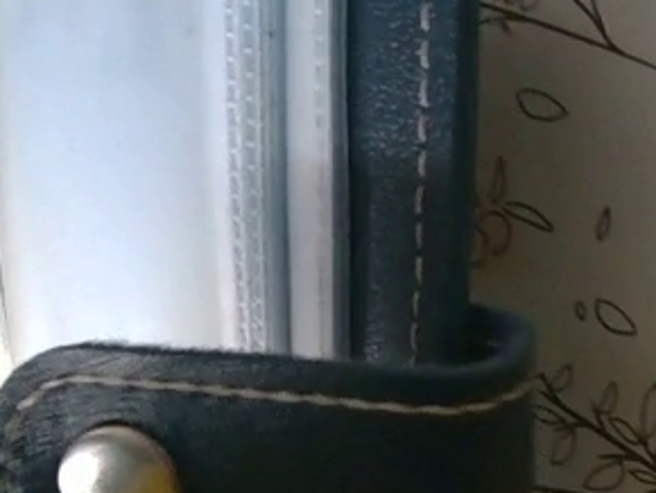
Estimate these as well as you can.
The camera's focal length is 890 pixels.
**Camera distance of the snap strap near <261, 489> in meters? Return JSON.**
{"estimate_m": 0.063}

**How far from the camera would you say the point at <263, 202> is in meters? Return JSON.**
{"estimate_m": 0.086}

**How far is the point at <383, 448> from where the picture was taken in meters? Return JSON.**
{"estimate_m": 0.060}

**Of the two, the point at <272, 84> and the point at <270, 378>, which one is farther back? Return JSON.**
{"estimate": "point at <272, 84>"}

**What's the distance between the snap strap near <261, 489> and the point at <544, 279> in meters? Return JSON.**
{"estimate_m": 0.045}

**Work out how far the point at <385, 209> is from the camera's viewpoint. In meters, please. Return JSON.**
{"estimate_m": 0.076}

**What's the z-distance of the point at <322, 206> from the camera in meters? Return JSON.**
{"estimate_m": 0.082}

